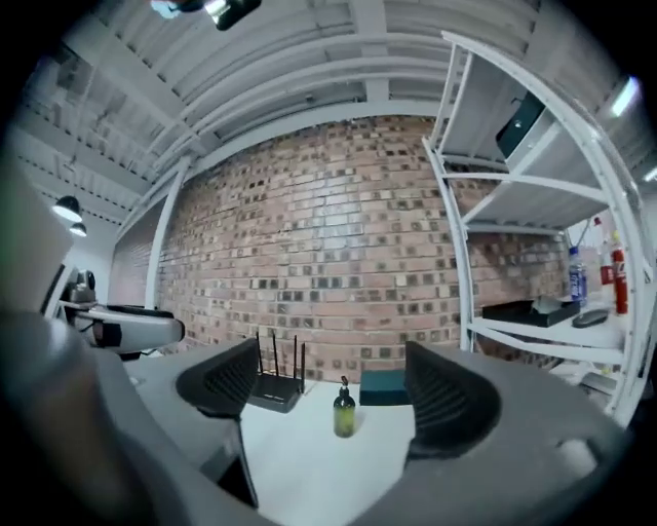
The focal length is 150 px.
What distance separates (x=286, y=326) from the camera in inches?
27.09

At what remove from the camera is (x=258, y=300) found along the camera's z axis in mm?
749

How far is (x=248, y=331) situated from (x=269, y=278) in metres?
0.304

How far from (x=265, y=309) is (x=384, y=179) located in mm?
905

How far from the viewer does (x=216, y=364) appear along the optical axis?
47 mm

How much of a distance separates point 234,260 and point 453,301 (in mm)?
1140

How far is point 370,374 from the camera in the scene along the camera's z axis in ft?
1.750

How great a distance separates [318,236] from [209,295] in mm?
787

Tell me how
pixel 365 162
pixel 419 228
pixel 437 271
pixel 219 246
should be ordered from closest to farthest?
1. pixel 437 271
2. pixel 419 228
3. pixel 365 162
4. pixel 219 246

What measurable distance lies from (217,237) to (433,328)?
1330mm

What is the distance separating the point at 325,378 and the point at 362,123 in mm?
1519

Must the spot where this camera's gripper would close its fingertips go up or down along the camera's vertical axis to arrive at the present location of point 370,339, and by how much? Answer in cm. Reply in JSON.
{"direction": "down", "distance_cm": 26.0}

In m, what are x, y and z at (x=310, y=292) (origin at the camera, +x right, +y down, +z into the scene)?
(-0.085, 0.127, 0.696)

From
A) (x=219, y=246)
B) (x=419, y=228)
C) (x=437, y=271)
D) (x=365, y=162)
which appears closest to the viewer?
(x=437, y=271)

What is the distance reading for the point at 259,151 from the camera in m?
1.010

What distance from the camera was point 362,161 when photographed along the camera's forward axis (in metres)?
0.775

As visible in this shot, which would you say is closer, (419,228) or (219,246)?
(419,228)

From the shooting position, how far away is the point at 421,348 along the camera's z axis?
0.224ft

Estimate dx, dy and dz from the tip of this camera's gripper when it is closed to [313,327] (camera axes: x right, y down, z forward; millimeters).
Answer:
(-62, 227, 554)

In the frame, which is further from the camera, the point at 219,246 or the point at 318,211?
the point at 219,246

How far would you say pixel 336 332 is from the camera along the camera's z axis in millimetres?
635

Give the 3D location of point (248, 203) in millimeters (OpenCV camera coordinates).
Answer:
(-519, -391, 903)

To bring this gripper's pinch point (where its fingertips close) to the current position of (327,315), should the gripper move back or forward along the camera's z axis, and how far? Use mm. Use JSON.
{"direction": "forward", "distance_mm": 551}

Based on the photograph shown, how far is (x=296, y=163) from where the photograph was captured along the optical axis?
2.892 feet

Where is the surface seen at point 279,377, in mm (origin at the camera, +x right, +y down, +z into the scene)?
(-206, 473, 549)

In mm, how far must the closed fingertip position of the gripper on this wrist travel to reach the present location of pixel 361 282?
568

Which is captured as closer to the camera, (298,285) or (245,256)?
(298,285)
